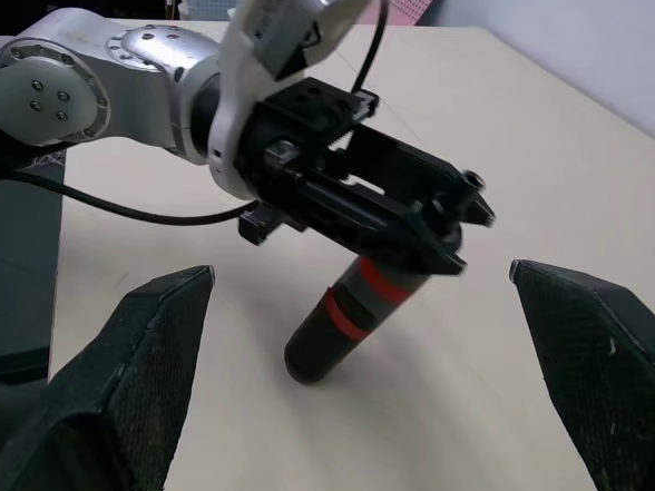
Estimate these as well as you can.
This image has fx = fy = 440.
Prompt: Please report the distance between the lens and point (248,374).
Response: 27.2 centimetres

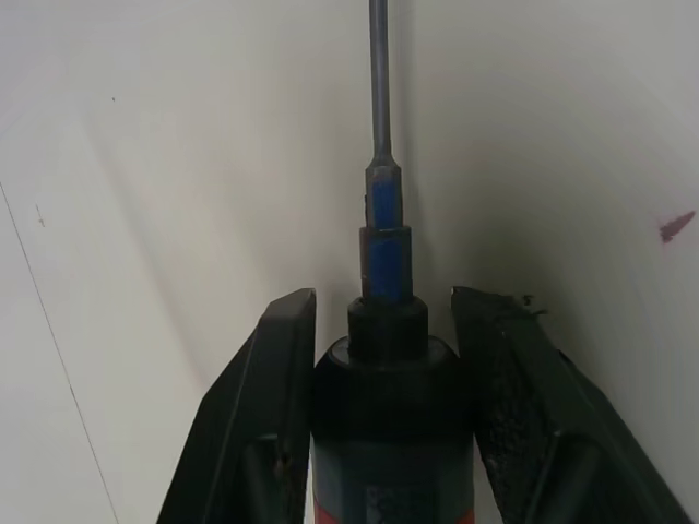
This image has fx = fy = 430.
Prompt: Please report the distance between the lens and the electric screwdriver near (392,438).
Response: 7.5 centimetres

